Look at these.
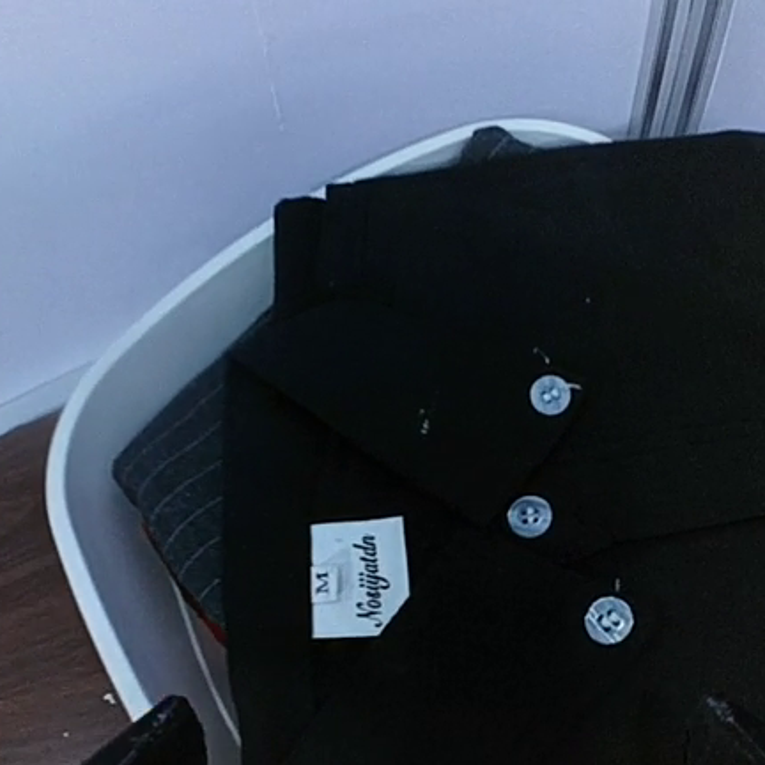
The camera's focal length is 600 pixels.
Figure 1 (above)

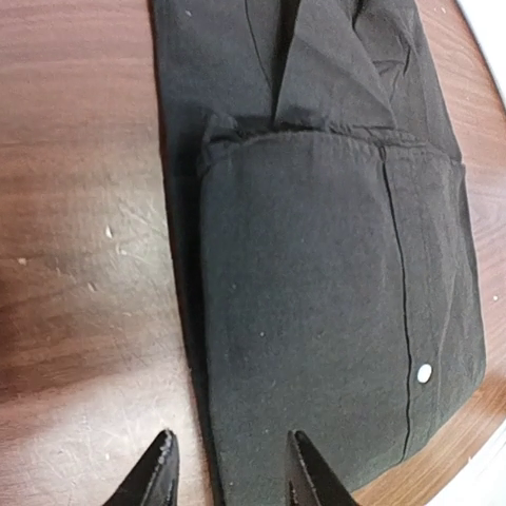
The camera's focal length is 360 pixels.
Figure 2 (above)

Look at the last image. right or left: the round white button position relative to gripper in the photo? right
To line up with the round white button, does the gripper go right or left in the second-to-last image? right
